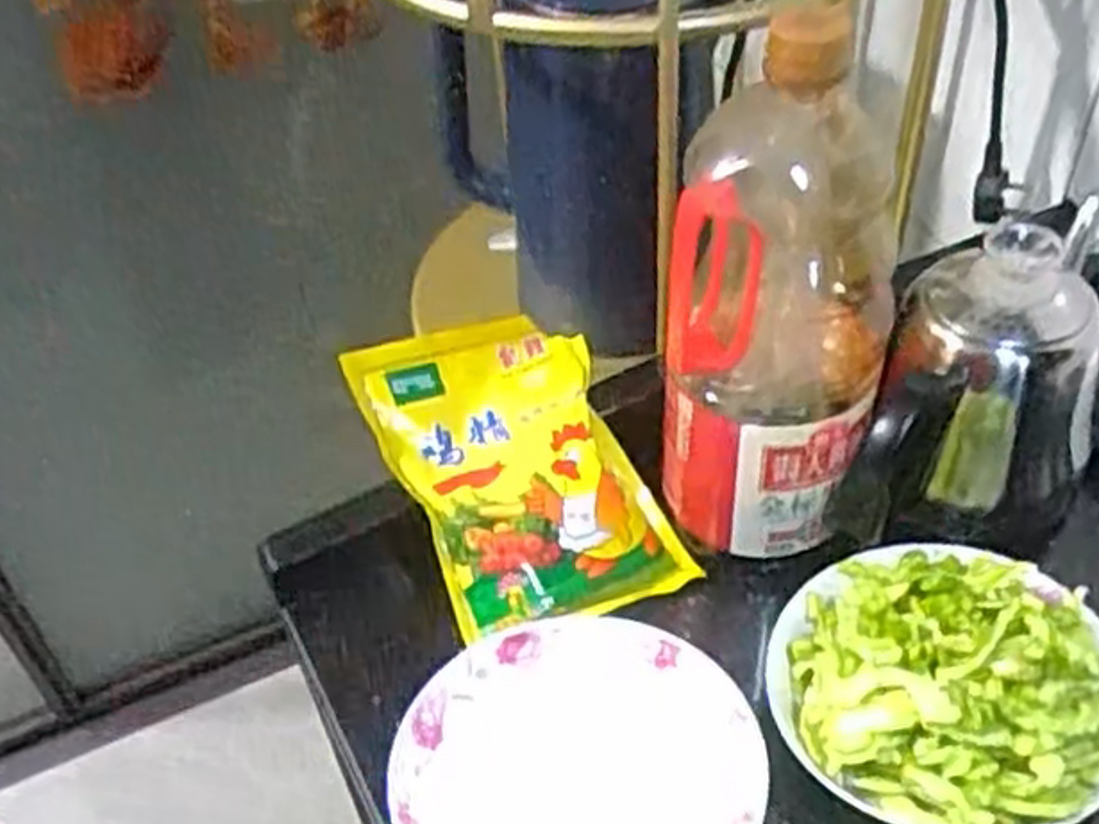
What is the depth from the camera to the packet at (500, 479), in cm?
66.0
